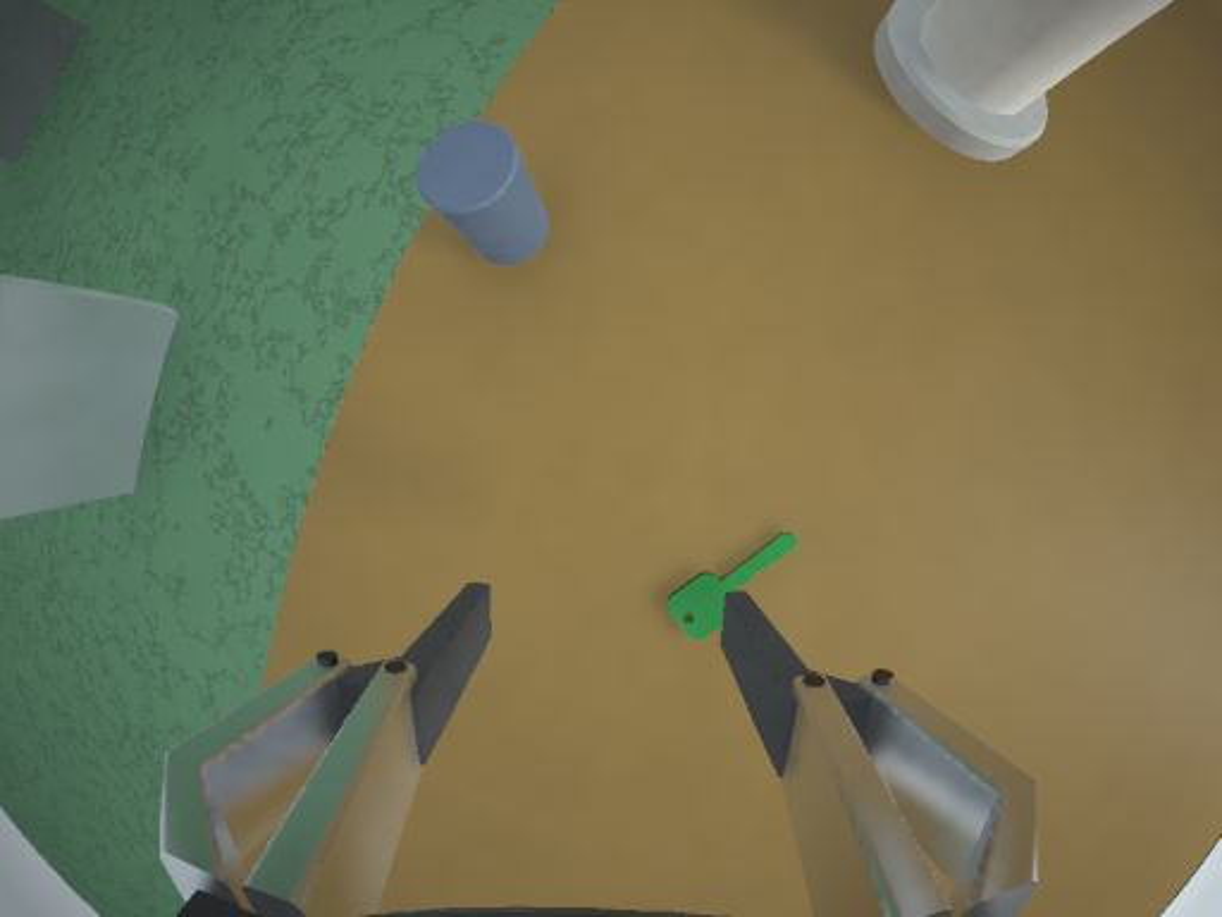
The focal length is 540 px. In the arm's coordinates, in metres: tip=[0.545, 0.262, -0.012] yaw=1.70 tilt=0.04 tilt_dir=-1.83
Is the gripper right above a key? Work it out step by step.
Key: at (710, 588)
Spot straight below the gripper: (612, 569)
Error right in the image ≈ 0.037 m
Error up in the image ≈ -0.006 m
Image right, in the arm's axes = (cos(yaw), sin(yaw)) = (cos(1.70), sin(1.70)) = (-0.129, 0.992)
Image up, in the arm's axes = (-sin(yaw), cos(yaw)) = (-0.992, -0.129)
Move = error right × image right + error up × image up = 0.037 × (-0.129, 0.992) + (-0.006) × (-0.992, -0.129) = (0.001, 0.037) m
Target = tip + move = (0.545, 0.262) + (0.001, 0.037) = (0.546, 0.299) m
Distance to move = √(0.001² + 0.037²) = 0.037 m
Lined up (within 0.02 m)? 0.037 ≥ 0.02, so no
